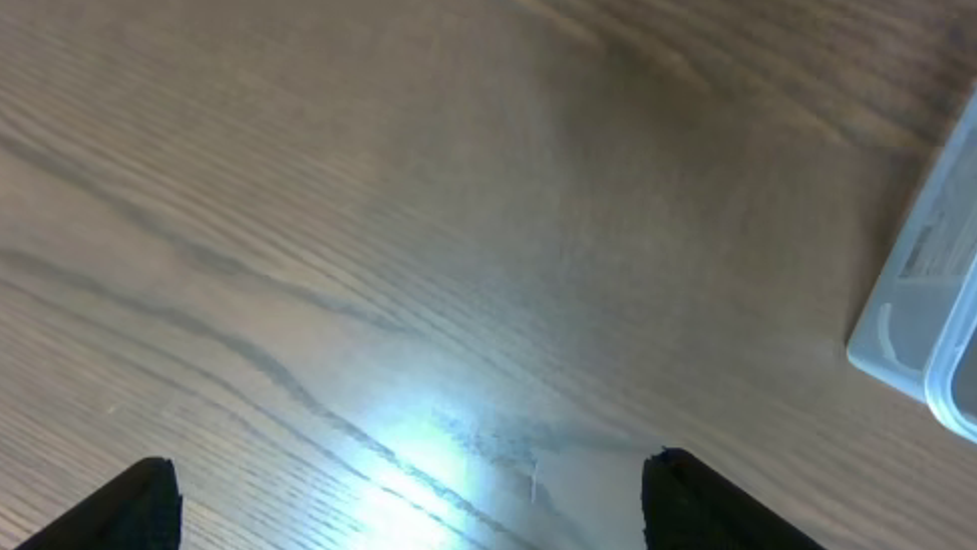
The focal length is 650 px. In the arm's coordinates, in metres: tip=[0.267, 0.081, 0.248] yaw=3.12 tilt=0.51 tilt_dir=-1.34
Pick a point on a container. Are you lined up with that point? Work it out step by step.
Container: at (963, 330)
Going straight down, the gripper lands at: (498, 333)
Error right in the image ≈ 0.170 m
Error up in the image ≈ 0.013 m
Image right, in the arm's axes = (cos(yaw), sin(yaw)) = (cos(3.12), sin(3.12)) = (-1.000, 0.022)
Image up, in the arm's axes = (-sin(yaw), cos(yaw)) = (-0.022, -1.000)
Move = error right × image right + error up × image up = 0.170 × (-1.000, 0.022) + 0.013 × (-0.022, -1.000) = (-0.170, -0.009) m
New position = tip + move = (0.267, 0.081) + (-0.170, -0.009) = (0.097, 0.072) m
Length of the move = √((-0.170)² + (-0.009)²) = 0.170 m
Lined up (within 0.02 m)? 0.170 ≥ 0.02, so no
